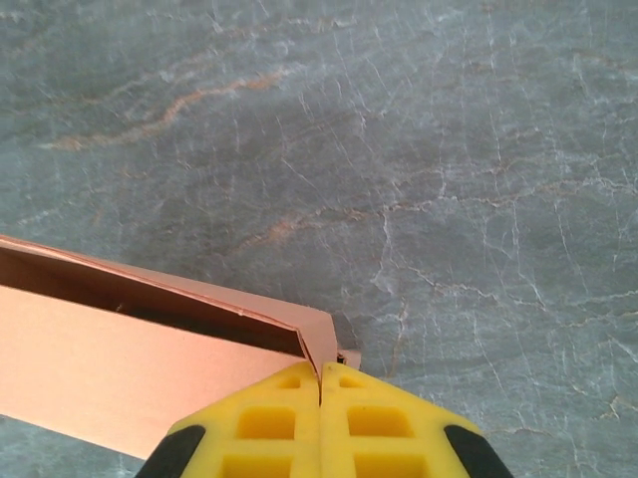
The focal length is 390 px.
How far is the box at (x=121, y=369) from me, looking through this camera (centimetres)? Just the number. 11
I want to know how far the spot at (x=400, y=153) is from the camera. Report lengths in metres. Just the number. 0.23
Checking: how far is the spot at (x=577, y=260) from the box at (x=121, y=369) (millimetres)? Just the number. 216
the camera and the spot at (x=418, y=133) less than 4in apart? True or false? False.
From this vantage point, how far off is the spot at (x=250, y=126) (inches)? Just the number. 10
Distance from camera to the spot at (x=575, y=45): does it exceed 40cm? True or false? False.
